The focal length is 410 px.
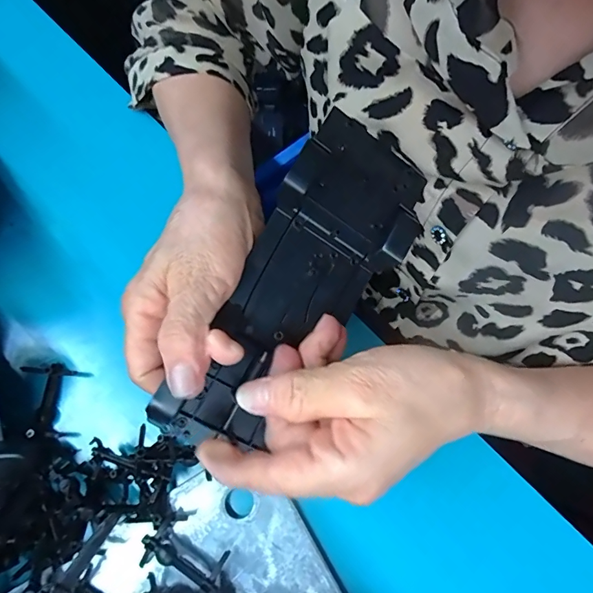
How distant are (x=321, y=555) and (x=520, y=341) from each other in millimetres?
183

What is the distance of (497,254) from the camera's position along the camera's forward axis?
9.09 inches

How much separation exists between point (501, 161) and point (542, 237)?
46 mm

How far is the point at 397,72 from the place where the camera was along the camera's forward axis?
0.699 ft

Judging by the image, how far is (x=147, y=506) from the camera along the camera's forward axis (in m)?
0.256

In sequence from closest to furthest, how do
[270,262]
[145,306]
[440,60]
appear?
[440,60] < [145,306] < [270,262]

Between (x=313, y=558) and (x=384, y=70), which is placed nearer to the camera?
(x=384, y=70)

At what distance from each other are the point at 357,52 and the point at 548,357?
0.714ft

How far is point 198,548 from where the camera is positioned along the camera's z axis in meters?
0.251

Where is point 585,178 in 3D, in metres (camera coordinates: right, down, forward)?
(0.136, -0.056, 0.189)

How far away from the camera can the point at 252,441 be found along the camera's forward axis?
0.220 metres

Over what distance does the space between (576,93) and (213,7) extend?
23.9cm

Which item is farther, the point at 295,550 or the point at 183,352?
the point at 295,550

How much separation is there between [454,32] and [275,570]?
291 mm

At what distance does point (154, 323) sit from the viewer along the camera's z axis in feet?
0.688

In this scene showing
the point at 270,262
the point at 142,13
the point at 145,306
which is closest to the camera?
the point at 145,306

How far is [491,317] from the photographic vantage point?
27.2cm

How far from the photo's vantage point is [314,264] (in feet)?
0.768

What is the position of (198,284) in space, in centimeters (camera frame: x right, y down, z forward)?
(-4.6, -0.5, 19.7)

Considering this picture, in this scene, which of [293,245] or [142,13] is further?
[142,13]

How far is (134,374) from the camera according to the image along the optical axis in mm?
212

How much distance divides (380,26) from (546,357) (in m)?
0.219

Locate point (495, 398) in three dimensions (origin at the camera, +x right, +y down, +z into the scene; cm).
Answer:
(9.2, 4.7, 18.5)
